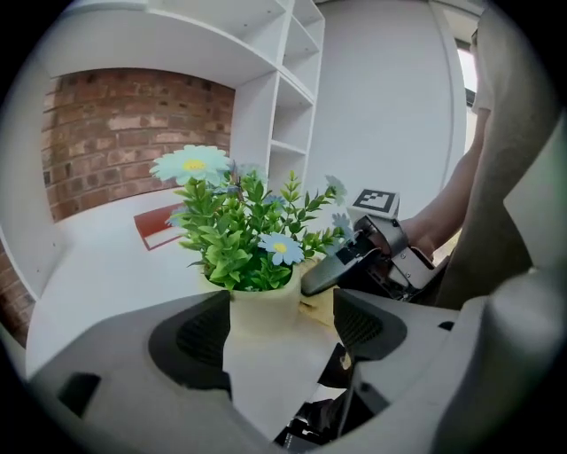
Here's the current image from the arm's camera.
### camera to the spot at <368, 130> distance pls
Somewhere near 0.644 metres.

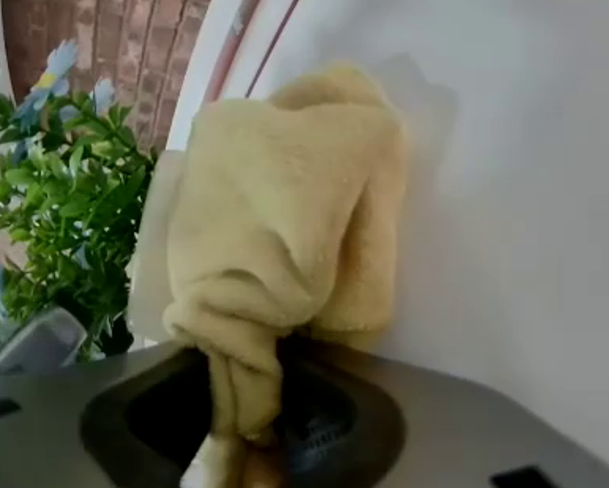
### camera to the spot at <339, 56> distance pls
Somewhere near 0.123 metres.

